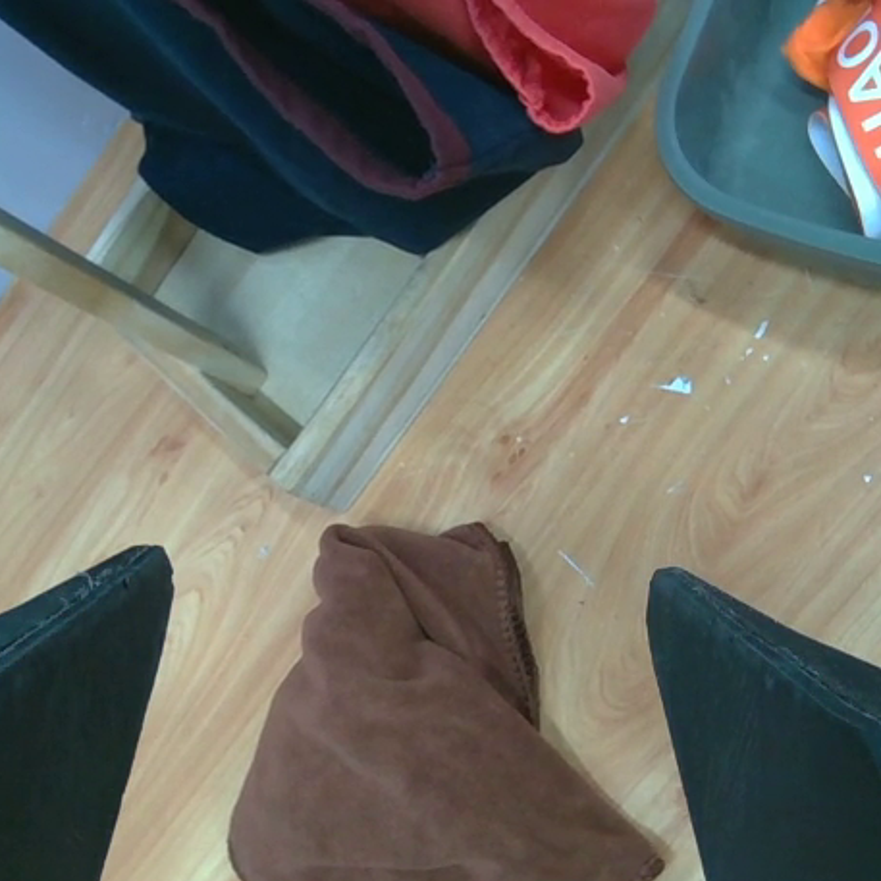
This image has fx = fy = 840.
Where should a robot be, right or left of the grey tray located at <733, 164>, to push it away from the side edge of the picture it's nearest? right
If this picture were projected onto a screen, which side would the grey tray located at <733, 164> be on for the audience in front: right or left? right
